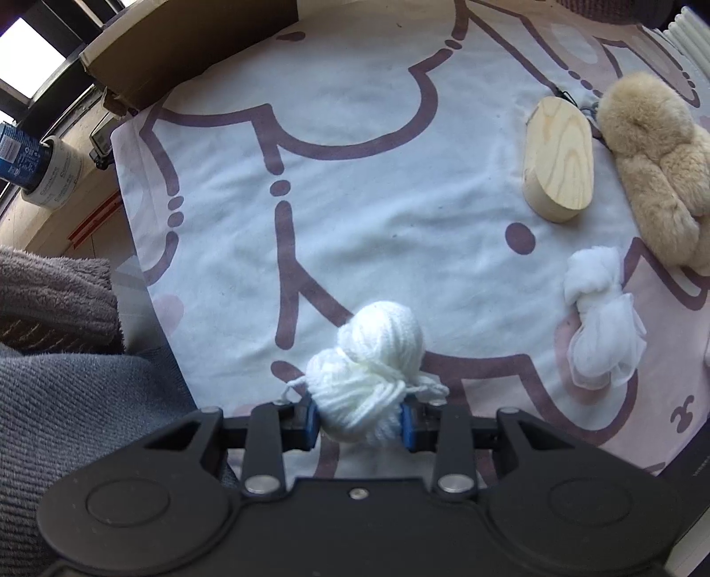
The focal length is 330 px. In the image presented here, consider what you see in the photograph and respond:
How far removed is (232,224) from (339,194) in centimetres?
7.1

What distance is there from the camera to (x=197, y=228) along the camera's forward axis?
0.648 feet

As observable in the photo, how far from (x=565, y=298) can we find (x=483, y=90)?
0.160m

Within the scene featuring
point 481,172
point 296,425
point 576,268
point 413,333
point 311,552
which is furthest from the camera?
point 481,172

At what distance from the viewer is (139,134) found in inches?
8.18

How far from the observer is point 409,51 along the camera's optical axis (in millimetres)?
203

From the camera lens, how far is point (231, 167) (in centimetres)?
20.1

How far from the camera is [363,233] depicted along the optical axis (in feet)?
0.617

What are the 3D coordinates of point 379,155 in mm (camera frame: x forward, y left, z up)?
(193, -11, 96)

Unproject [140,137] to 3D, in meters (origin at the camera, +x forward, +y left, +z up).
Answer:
(0.207, 0.189, 0.145)

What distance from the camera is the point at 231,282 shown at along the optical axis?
0.190m

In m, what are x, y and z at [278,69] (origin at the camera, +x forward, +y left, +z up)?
(0.208, 0.067, 0.191)

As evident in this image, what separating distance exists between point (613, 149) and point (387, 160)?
6.73 inches

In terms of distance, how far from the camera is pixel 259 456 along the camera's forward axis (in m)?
0.065

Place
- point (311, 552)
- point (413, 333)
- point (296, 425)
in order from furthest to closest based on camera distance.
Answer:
point (413, 333) > point (296, 425) > point (311, 552)

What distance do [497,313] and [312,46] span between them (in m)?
0.252

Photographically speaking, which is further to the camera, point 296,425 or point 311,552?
point 296,425

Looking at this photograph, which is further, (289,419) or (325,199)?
(325,199)

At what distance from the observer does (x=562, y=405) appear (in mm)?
170

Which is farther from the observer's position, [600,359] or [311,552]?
[600,359]

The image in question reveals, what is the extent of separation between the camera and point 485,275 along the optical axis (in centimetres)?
18.1

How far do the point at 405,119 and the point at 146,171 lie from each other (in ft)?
0.660

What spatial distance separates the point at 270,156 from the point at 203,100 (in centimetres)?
9.8
